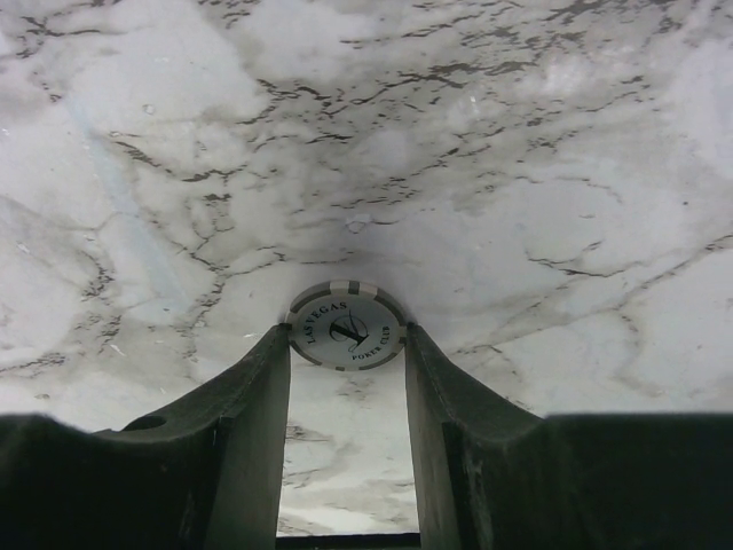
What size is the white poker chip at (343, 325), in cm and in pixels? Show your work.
Real span ≈ 3.7 cm
Opposite edges: (290, 325), (406, 325)
Apparent span = 406 - 290 = 116 px
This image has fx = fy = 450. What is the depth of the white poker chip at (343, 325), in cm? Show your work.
Distance from the camera = focal length · real span / apparent span = 450 · 3.7 / 116 = 14.4 cm
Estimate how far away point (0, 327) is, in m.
0.152
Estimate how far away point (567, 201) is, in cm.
11.6
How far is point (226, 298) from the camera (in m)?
0.141
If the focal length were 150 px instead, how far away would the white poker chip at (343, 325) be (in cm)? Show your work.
Distance from the camera = focal length · real span / apparent span = 150 · 3.7 / 116 = 4.8 cm
